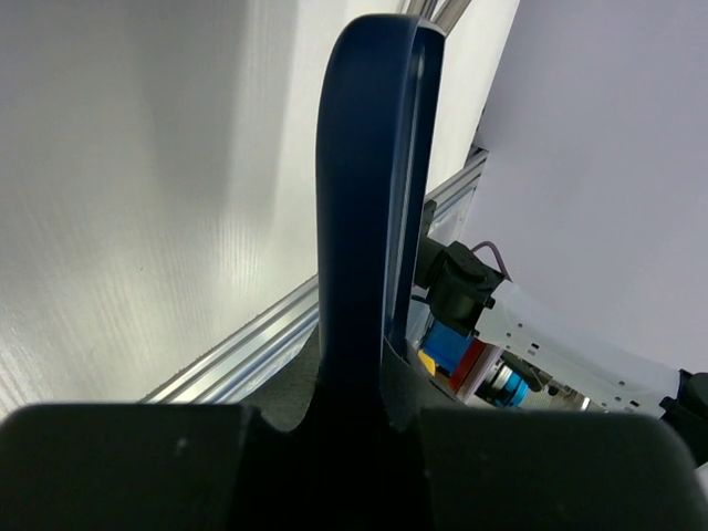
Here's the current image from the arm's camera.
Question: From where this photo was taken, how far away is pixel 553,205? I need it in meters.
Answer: It's about 0.745 meters away.

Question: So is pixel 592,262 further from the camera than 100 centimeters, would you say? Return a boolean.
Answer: False

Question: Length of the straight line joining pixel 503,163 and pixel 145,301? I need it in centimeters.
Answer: Roughly 66.4 centimeters in a straight line.

